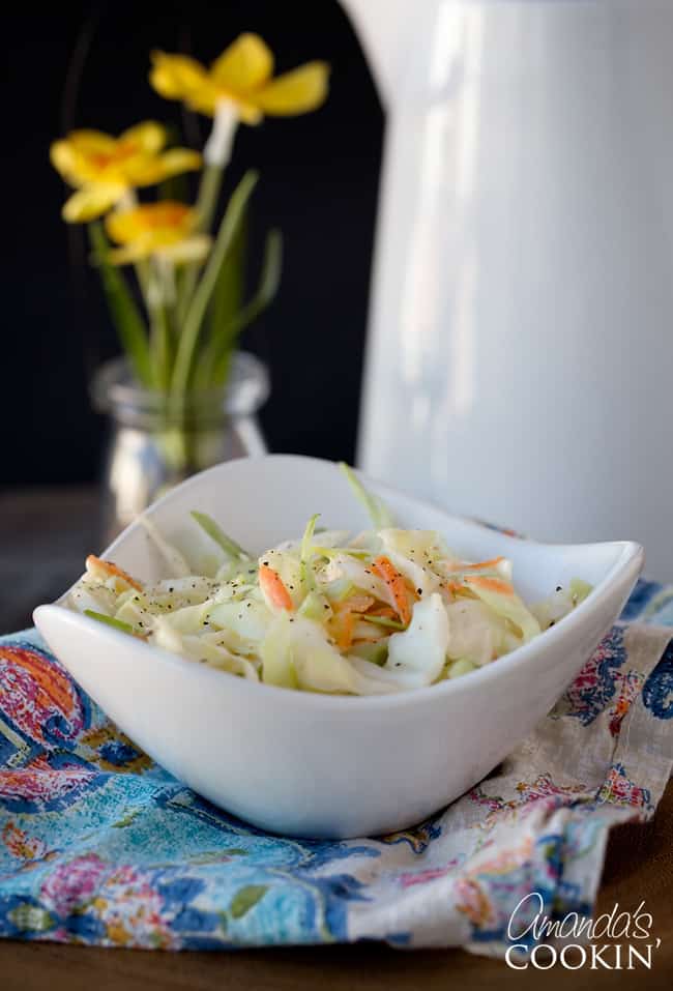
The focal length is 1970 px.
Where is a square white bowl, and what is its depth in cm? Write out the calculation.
Position in the image: (332, 732)
Opposite edges: (71, 674), (589, 653)
Size in the image = sqrt((589 - 71)**2 + (674 - 653)**2) = 518 px
True size ~ 11.7 cm
Depth = focal length * true size / size in the image = 1970 * 11.7 / 518 = 44.5 cm
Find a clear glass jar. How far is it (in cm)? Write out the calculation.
Position in the image: (172, 434)
Opposite edges: (104, 473), (267, 380)
Size in the image = sqrt((267 - 104)**2 + (473 - 380)**2) = 188 px
True size ~ 7.3 cm
Depth = focal length * true size / size in the image = 1970 * 7.3 / 188 = 76.5 cm
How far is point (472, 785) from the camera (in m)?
0.466
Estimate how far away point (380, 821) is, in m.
0.453
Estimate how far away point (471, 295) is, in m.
0.685
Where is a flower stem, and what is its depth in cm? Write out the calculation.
Position in the image: (208, 285)
Opposite edges: (173, 392), (250, 171)
Size in the image = sqrt((250 - 173)**2 + (392 - 171)**2) = 234 px
True size ~ 8.9 cm
Depth = focal length * true size / size in the image = 1970 * 8.9 / 234 = 74.9 cm
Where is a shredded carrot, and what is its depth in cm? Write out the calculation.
Position in the image: (393, 586)
Opposite edges: (380, 557), (409, 620)
Size in the image = sqrt((409 - 380)**2 + (620 - 557)**2) = 69 px
True size ~ 1.6 cm
Depth = focal length * true size / size in the image = 1970 * 1.6 / 69 = 45.7 cm
